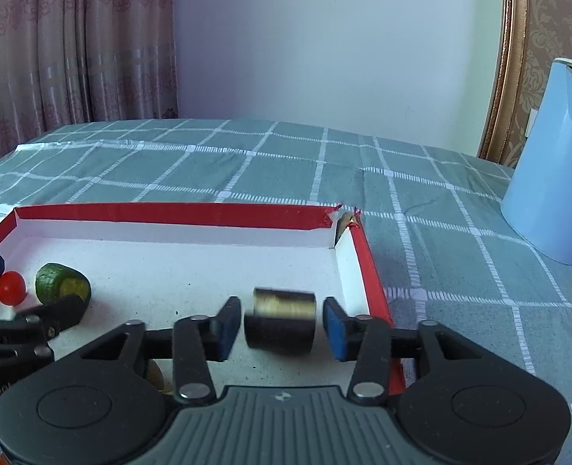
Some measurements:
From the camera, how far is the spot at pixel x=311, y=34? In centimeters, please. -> roughly 84.5 cm
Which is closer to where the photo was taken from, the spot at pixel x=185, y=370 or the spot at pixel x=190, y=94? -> the spot at pixel x=185, y=370
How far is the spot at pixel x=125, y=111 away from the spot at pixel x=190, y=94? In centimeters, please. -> roughly 30.1 cm
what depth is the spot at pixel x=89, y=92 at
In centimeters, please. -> roughly 80.3 cm
